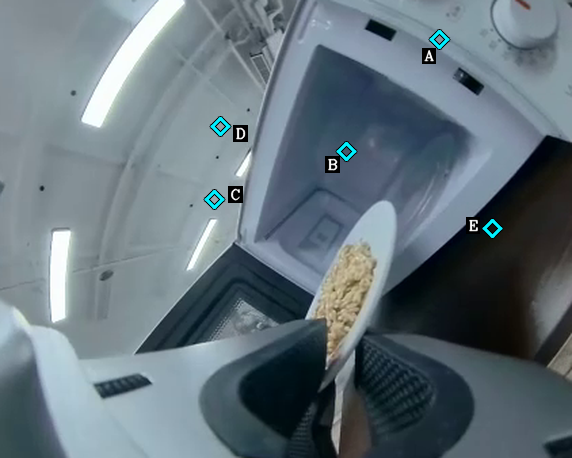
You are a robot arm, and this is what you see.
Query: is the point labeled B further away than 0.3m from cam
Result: yes
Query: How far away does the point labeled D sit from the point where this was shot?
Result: 3.3m.
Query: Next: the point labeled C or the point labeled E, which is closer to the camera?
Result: The point labeled E is nearer the lens.
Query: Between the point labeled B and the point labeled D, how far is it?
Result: About 3.5m, straight-line.
